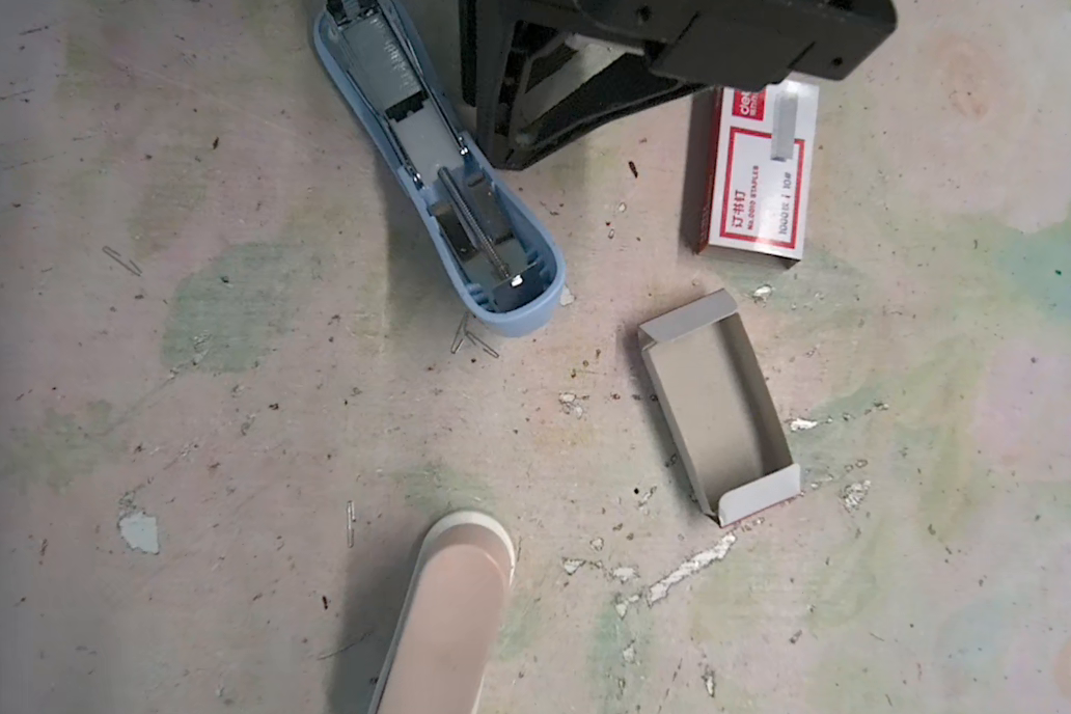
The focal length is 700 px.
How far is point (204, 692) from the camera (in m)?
0.197
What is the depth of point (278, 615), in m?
0.200
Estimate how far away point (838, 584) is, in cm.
22.1
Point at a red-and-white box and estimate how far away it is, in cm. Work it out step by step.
Pixel: (767, 124)
Endpoints: (714, 162), (810, 171)
Span in pixels = sqrt((810 - 714)^2 + (171 - 162)^2) = 96 px
True span: about 3.0 cm
Distance from the camera = focal length * true span / span in pixels = 700 * 3.0 / 96 = 21.9 cm
